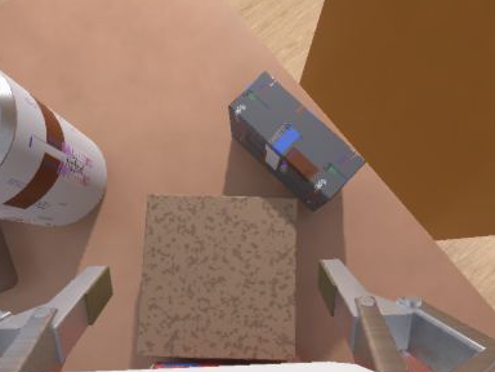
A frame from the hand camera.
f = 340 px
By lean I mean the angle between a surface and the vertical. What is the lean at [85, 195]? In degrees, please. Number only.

0

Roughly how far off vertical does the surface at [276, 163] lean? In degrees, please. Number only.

0

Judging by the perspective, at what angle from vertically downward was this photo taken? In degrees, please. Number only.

12

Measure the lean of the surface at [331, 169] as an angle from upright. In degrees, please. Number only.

90

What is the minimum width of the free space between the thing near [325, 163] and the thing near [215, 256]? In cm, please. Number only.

1

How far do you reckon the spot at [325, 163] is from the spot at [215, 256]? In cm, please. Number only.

9

